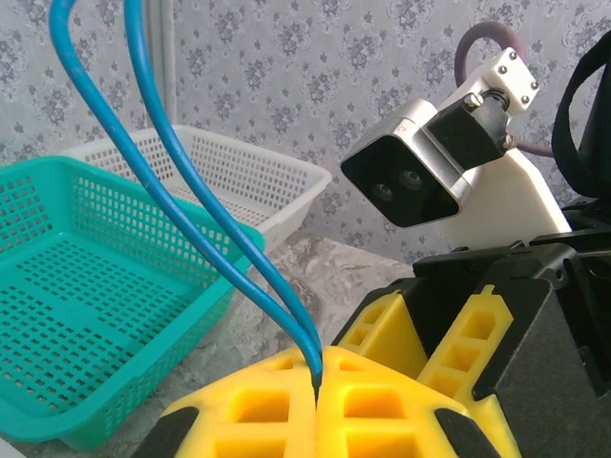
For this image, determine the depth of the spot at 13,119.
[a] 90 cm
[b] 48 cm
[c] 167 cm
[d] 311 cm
[b] 48 cm
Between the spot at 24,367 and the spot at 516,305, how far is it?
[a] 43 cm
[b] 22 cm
[a] 43 cm
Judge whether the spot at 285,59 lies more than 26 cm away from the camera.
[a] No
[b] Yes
[b] Yes
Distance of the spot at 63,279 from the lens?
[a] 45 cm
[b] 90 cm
[a] 45 cm
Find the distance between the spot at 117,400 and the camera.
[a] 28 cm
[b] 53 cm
[a] 28 cm
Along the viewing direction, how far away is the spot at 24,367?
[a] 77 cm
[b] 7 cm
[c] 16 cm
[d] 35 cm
[d] 35 cm
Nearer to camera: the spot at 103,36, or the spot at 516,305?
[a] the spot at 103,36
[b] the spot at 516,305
[b] the spot at 516,305
